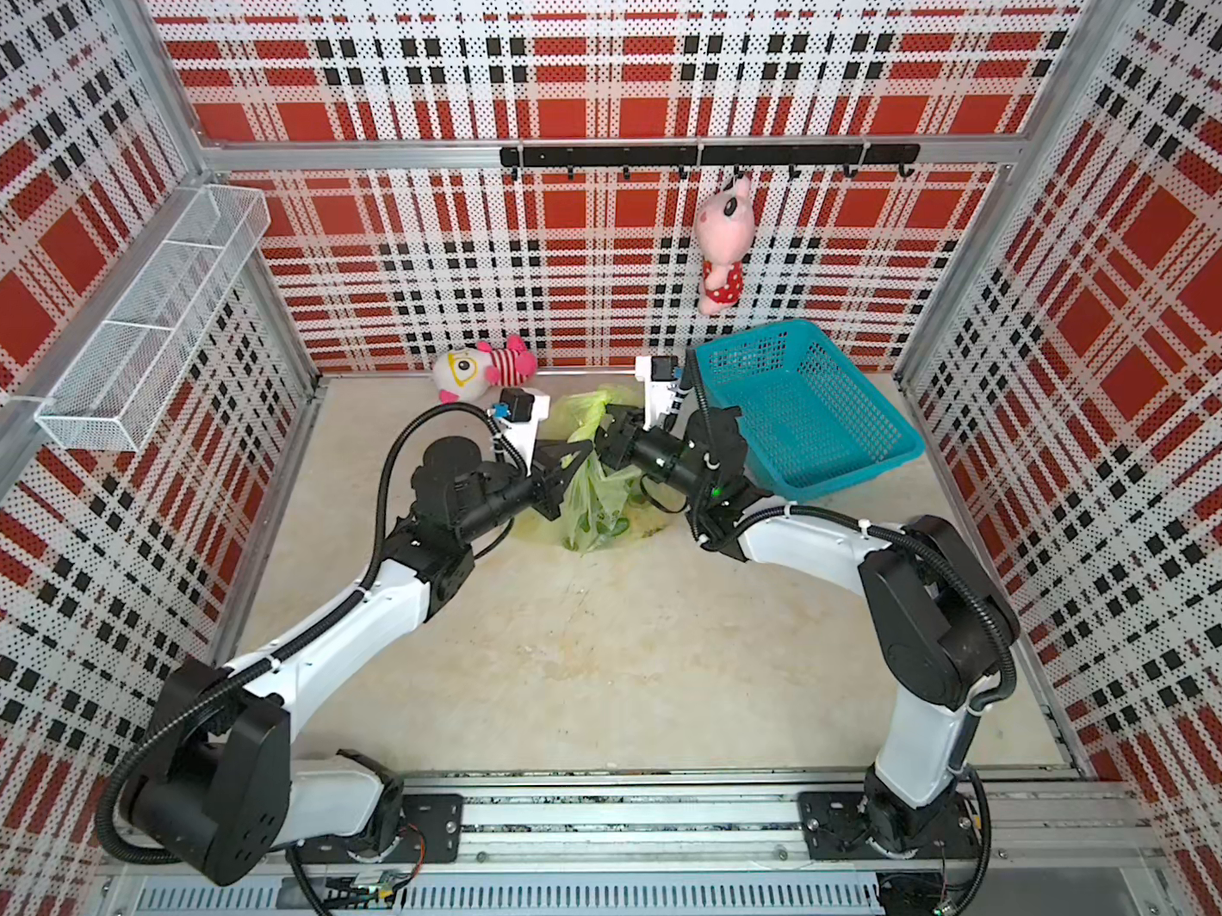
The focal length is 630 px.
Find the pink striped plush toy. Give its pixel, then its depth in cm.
(509, 368), 116.6 cm
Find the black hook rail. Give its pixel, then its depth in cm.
(846, 157), 89.4 cm
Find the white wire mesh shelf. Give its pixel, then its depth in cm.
(110, 399), 69.5 cm
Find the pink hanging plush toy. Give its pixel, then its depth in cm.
(722, 223), 92.1 cm
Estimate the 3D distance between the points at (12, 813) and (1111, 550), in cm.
126.7
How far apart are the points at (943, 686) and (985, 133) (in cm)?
78.6
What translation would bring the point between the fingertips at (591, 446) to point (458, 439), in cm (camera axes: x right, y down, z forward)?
-13.5, -0.9, -13.3
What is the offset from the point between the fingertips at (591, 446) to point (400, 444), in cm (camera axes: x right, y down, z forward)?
-21.2, -0.3, -7.0
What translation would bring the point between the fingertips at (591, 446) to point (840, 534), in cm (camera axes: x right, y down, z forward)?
22.5, 7.7, -19.0
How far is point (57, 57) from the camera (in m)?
0.692
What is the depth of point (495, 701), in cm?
84.6
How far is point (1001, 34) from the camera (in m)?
0.815
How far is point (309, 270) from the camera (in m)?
1.090
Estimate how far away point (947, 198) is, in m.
0.987
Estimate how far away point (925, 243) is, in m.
1.054
